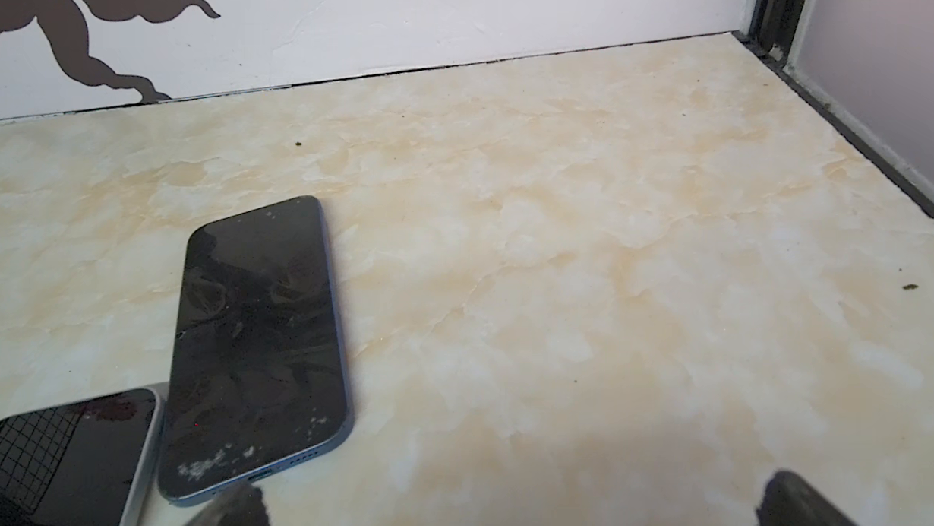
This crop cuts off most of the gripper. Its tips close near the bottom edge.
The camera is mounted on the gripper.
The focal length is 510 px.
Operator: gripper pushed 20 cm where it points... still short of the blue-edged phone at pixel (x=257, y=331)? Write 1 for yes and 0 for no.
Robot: 0
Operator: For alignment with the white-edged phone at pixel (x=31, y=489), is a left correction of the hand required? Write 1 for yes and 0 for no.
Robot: 1
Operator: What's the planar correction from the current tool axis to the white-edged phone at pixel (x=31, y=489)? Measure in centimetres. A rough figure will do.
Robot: left by 17 cm, down by 8 cm
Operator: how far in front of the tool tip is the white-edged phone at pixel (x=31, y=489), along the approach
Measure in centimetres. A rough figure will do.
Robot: 6 cm
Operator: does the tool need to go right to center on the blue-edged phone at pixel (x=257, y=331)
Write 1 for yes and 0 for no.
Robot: 0
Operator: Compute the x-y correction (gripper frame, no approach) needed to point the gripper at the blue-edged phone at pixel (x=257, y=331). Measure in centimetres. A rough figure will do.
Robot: left by 11 cm, down by 6 cm
